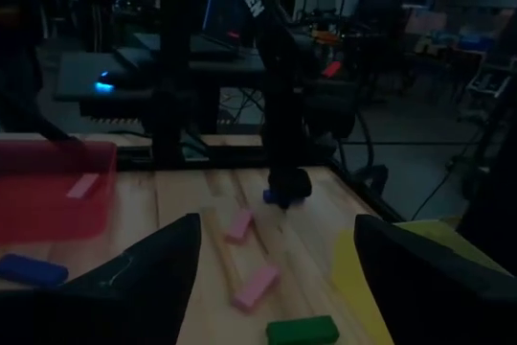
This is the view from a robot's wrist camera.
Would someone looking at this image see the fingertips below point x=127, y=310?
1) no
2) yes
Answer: 1
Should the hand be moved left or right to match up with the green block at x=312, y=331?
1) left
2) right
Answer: 2
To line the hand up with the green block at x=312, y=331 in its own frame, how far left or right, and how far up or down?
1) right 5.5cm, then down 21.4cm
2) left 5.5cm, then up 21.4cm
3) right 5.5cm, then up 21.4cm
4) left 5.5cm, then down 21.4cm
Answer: 1
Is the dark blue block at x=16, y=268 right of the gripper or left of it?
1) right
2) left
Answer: 2
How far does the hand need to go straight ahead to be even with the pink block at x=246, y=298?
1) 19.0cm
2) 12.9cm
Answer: 1
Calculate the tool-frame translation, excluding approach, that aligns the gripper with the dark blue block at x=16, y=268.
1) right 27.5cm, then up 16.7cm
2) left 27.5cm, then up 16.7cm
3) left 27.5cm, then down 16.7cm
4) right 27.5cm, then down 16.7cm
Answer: 3
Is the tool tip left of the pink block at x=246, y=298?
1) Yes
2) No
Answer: 2
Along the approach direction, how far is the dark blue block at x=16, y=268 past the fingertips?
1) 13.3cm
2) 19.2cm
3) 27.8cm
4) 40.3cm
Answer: 2
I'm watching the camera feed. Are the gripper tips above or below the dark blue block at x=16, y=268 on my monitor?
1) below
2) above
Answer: 2
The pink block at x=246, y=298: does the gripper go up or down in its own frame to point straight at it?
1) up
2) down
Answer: 2
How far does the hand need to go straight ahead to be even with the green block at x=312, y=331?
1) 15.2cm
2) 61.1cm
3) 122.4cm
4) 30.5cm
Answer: 1
